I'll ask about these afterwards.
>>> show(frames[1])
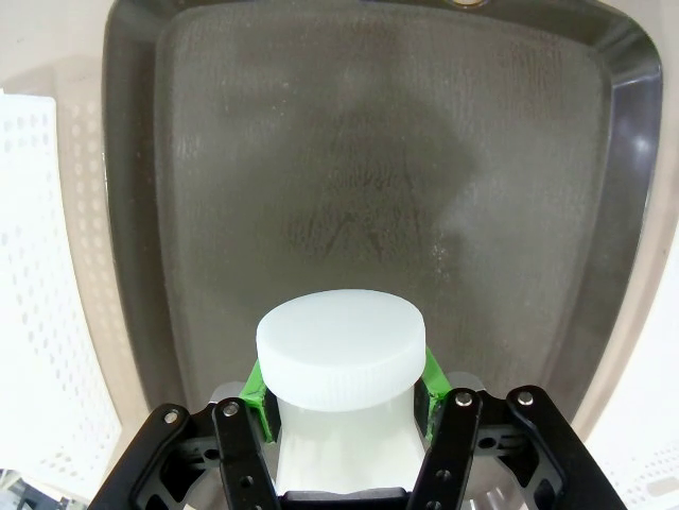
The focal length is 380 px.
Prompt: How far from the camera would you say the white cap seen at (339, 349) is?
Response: 11.5 cm.

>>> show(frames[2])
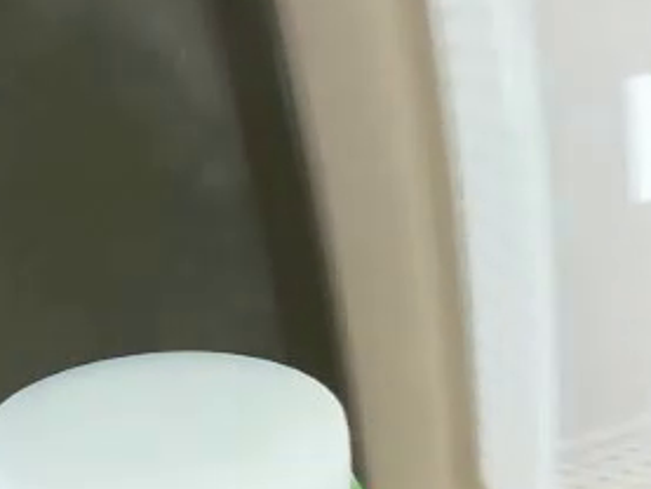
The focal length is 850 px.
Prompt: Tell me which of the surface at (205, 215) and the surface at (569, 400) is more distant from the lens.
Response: The surface at (569, 400).

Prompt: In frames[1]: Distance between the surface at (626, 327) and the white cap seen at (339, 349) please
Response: 22.6 cm.

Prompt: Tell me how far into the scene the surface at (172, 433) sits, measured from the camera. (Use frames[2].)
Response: 12.6 cm.

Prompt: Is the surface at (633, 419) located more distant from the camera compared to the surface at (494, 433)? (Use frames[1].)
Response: Yes.

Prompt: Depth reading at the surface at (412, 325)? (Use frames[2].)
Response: 32.3 cm.

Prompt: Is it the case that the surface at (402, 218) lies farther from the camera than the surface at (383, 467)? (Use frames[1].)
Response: Yes.

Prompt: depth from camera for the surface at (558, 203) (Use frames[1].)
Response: 18.4 cm.

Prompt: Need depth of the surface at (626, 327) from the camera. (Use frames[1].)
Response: 21.5 cm.

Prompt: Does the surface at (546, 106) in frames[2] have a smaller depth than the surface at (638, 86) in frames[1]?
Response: No.

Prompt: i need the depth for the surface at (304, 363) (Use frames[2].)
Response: 30.7 cm.

